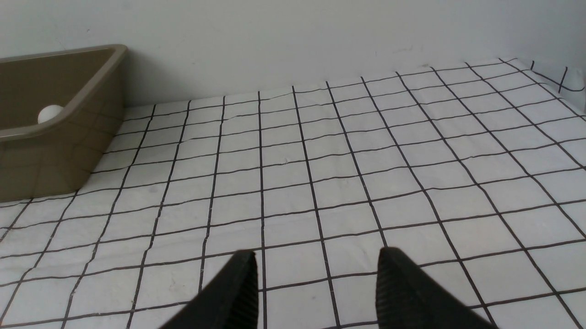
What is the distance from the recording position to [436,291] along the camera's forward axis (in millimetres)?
90

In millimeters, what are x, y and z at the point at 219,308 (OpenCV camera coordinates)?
(-17, 27, 84)

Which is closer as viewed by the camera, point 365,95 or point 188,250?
point 188,250

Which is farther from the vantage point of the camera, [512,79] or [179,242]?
[512,79]

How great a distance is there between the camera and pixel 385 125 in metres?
0.468

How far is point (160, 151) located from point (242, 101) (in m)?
0.140

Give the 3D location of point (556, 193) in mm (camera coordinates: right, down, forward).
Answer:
(210, 18, 345)

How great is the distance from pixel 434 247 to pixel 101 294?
0.252 m

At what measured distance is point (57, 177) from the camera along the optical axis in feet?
1.352

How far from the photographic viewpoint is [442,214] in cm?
33.7

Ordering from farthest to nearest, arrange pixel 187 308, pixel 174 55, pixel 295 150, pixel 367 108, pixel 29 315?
1. pixel 174 55
2. pixel 367 108
3. pixel 295 150
4. pixel 29 315
5. pixel 187 308

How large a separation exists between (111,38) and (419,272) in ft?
1.799

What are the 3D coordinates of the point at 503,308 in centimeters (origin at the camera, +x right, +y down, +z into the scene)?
(12.7, 8.7, 26.4)

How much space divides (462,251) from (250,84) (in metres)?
0.381

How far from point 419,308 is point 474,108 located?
0.440 metres

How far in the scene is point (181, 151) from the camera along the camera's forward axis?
47.5 centimetres

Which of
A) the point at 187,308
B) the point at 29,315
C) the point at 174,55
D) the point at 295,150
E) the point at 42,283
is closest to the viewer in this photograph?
the point at 187,308

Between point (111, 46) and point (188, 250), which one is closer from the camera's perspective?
point (188, 250)

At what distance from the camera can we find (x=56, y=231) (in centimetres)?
38.1

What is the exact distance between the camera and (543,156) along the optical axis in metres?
0.386

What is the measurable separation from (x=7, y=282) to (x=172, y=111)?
291 millimetres

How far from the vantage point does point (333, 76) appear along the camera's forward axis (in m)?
0.581

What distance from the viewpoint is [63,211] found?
15.91 inches
